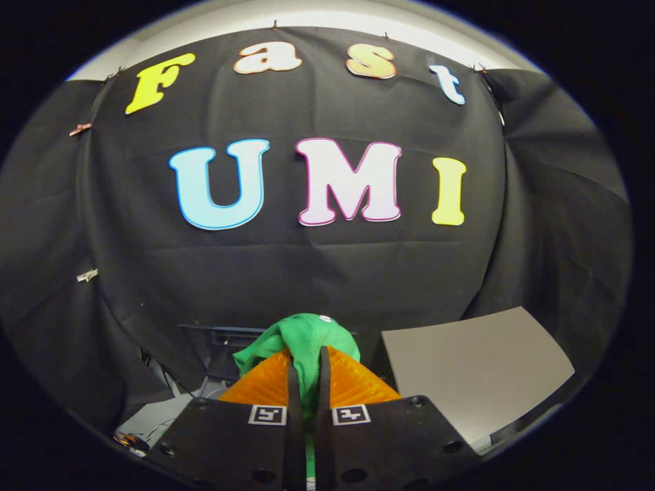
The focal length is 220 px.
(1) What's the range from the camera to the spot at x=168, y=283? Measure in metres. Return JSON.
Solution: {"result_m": 0.667}
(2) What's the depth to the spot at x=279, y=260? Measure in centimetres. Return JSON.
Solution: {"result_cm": 72.1}
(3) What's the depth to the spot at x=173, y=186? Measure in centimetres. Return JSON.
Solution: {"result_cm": 58.6}
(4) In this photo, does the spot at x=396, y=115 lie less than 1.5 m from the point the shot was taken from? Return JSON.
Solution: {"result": true}
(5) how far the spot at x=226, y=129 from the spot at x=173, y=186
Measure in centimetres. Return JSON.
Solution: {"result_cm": 27.3}
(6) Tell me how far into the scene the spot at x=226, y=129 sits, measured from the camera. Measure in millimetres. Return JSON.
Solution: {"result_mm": 568}
